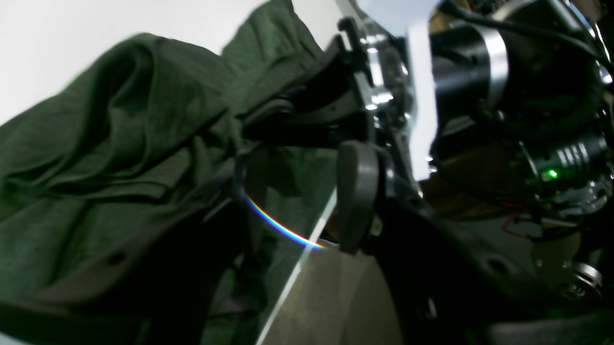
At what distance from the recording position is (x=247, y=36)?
0.918ft

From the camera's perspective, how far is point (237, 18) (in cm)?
29.1

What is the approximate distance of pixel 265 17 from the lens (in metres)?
0.290

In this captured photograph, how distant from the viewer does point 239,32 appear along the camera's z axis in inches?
11.04

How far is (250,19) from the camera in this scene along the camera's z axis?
0.288m

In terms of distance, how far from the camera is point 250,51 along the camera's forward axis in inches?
10.87

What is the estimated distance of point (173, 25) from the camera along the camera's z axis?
24.6 cm
